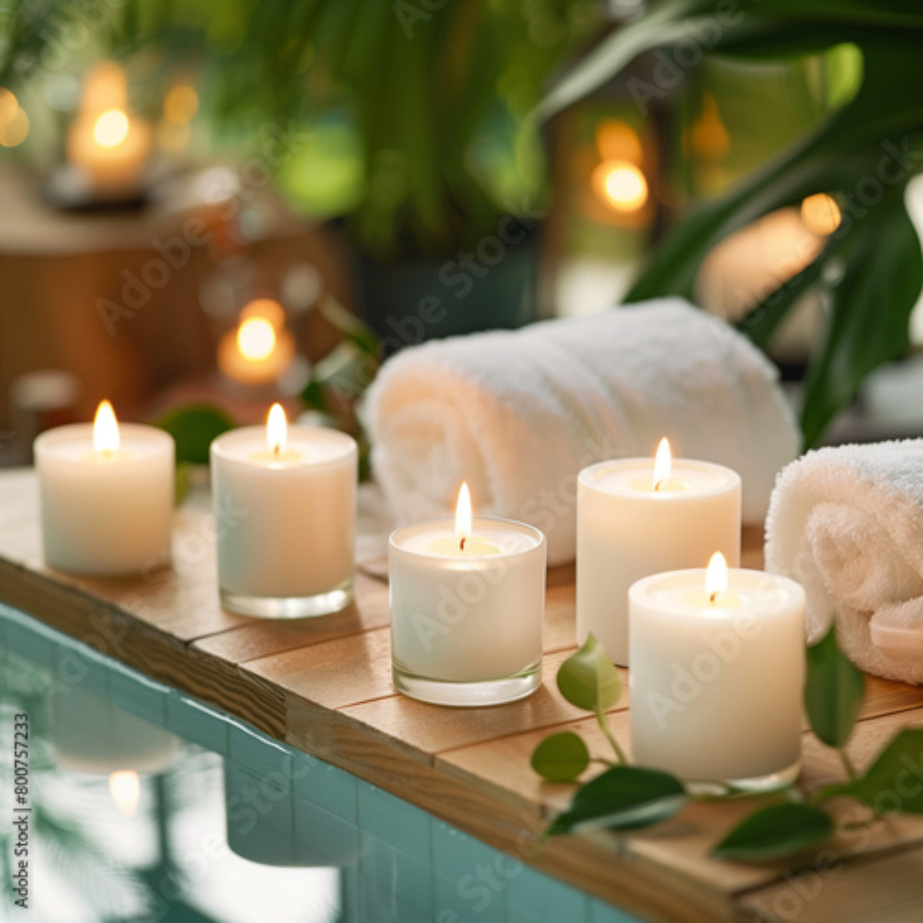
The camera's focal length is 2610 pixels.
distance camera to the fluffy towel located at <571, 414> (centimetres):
133
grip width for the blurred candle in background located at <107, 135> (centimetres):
8
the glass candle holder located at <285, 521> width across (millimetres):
69
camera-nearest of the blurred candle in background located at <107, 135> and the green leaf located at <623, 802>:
green leaf
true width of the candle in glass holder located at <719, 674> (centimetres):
7
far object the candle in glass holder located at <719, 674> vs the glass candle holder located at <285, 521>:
glass candle holder
